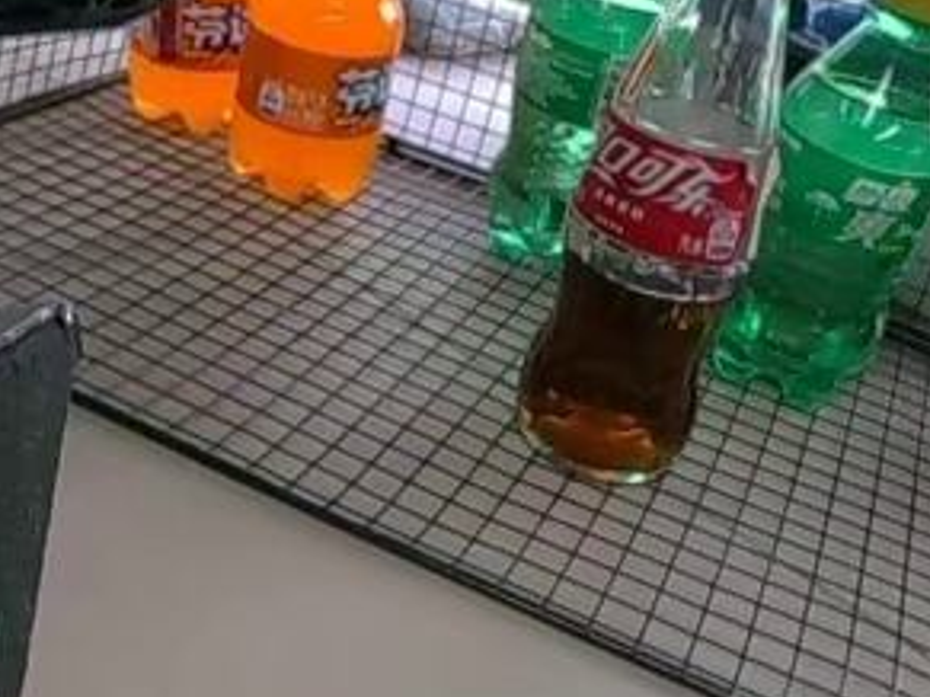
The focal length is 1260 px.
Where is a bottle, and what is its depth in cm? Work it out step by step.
Position in the image: (659, 234)
Opposite edges: (596, 153), (755, 201)
Size in the image = √((755 - 596)² + (201 - 153)²) = 166 px
Actual size ≈ 4.5 cm
Depth = focal length × actual size / size in the image = 1260 × 4.5 / 166 = 34.2 cm
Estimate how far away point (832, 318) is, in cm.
42.0
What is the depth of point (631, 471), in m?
0.369
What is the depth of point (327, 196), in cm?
50.1
